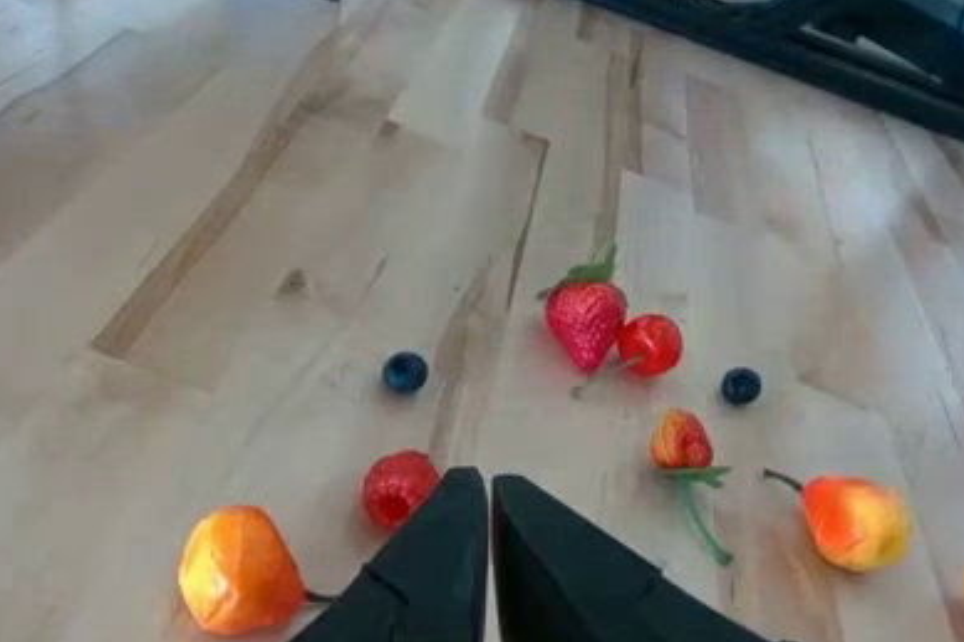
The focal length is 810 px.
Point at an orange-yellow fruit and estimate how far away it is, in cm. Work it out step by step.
Location: (241, 583)
Edge pixels: (184, 600), (286, 549)
Apparent size = sqrt((286 - 184)^2 + (600 - 549)^2) = 114 px
Real size: about 2.8 cm
Depth = focal length * real size / apparent size = 810 * 2.8 / 114 = 19.9 cm
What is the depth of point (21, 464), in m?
0.228
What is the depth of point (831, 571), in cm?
28.7
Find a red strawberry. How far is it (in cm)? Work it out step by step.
Location: (588, 306)
Edge pixels: (554, 336), (623, 297)
Apparent size = sqrt((623 - 554)^2 + (336 - 297)^2) = 79 px
Real size: about 3.2 cm
Depth = focal length * real size / apparent size = 810 * 3.2 / 79 = 32.8 cm
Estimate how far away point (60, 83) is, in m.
0.363
